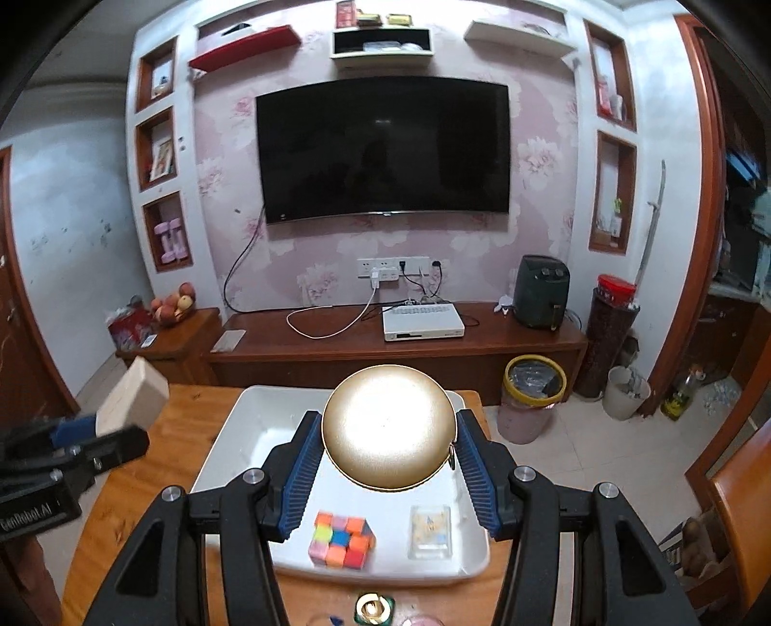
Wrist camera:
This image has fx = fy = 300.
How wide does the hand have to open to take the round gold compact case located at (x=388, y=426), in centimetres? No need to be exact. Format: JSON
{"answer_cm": 5}

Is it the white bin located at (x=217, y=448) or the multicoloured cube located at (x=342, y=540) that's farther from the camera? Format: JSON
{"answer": "white bin"}

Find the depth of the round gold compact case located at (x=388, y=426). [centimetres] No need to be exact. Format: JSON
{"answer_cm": 10}

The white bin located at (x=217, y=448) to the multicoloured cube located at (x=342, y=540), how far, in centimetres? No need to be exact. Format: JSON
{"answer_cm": 18}

